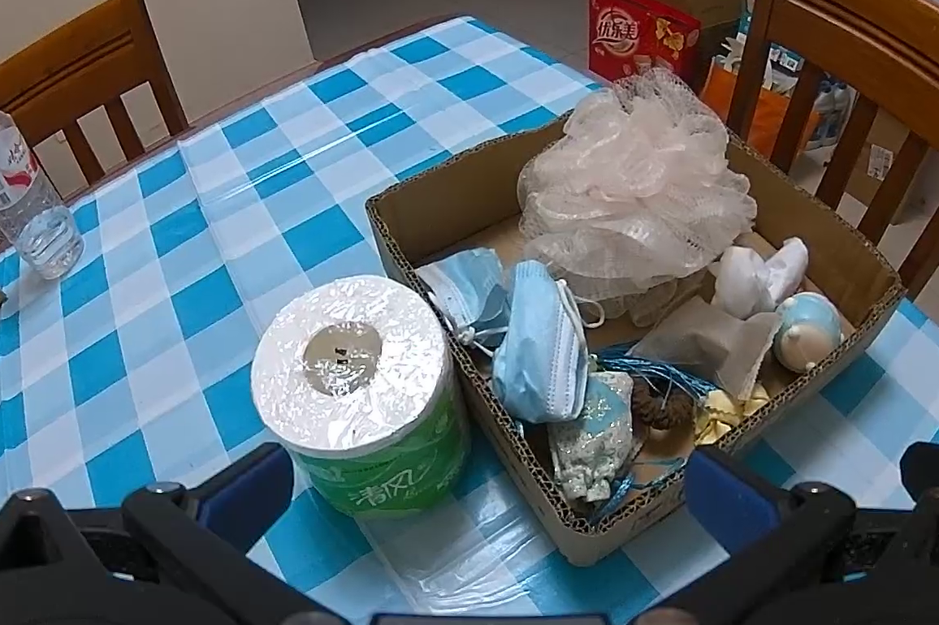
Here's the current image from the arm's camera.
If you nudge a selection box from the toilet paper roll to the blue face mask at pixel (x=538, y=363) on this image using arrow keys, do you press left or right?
right

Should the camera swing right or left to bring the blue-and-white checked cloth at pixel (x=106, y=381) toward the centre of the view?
left

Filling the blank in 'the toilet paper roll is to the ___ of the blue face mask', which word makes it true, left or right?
left

